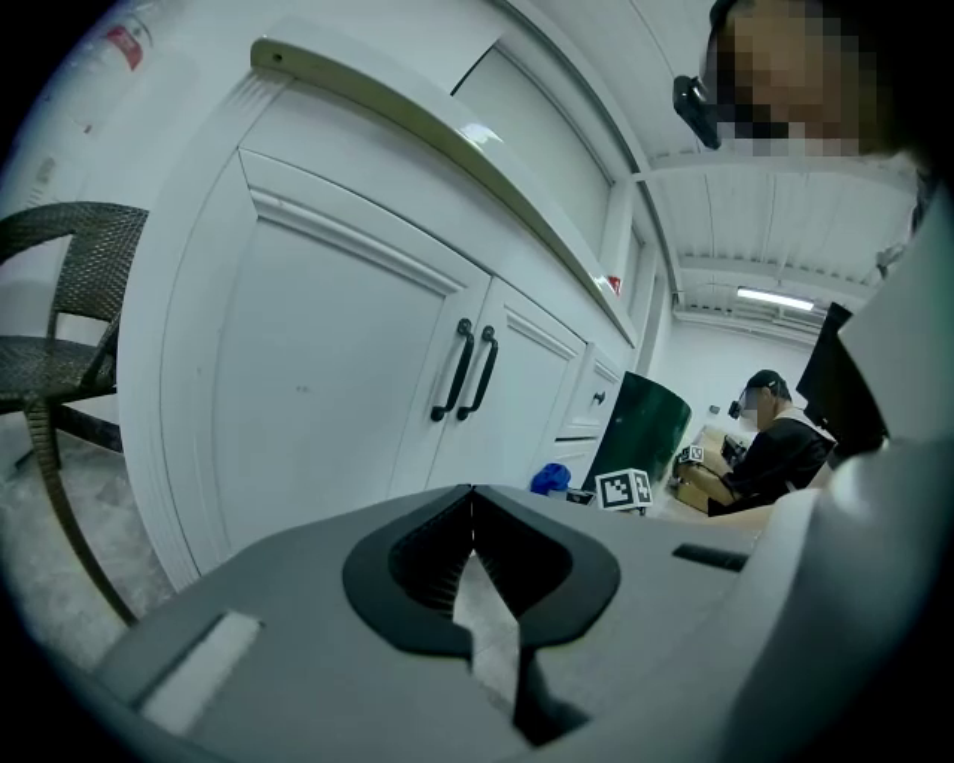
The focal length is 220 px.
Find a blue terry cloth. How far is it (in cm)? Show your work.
Position in the image: (555, 476)
Opposite edges: (532, 479), (570, 479)
Size in pixels = 570 - 532 = 38 px
Real size: about 7.9 cm
Depth = focal length * real size / size in pixels = 220 * 7.9 / 38 = 45.7 cm
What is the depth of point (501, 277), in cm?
28.0
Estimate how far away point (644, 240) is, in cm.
215.3
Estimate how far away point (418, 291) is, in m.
0.22
